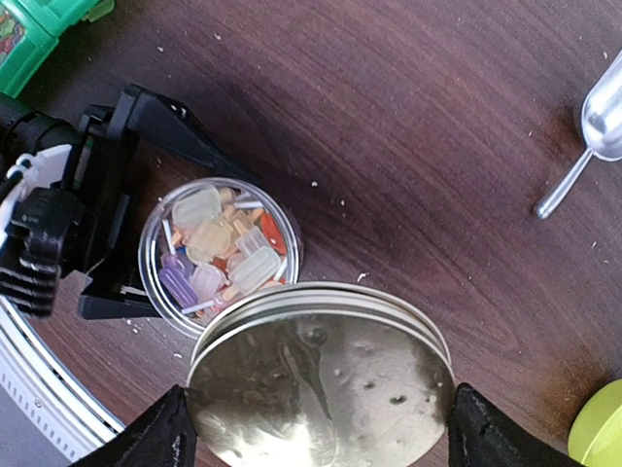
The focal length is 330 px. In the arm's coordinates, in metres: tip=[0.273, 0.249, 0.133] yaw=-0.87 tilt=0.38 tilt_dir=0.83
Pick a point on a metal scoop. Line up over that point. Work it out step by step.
Metal scoop: pixel (595, 128)
Spot straight below the gripper: (321, 408)
Offset right in the image ≈ 0.193 m
Offset up in the image ≈ 0.121 m
Image right, in the arm's axes = (cos(yaw), sin(yaw)) = (cos(-0.87), sin(-0.87)) = (0.645, -0.764)
Image up, in the arm's axes = (-sin(yaw), cos(yaw)) = (0.764, 0.645)
Move = offset right × image right + offset up × image up = 0.193 × (0.645, -0.764) + 0.121 × (0.764, 0.645) = (0.217, -0.069) m
Goal = tip + move = (0.273, 0.249) + (0.217, -0.069) = (0.490, 0.180) m
Distance to move = √(0.217² + (-0.069)²) = 0.228 m
Lined up before the move (within 0.02 m)? 0.228 ≥ 0.02, so no
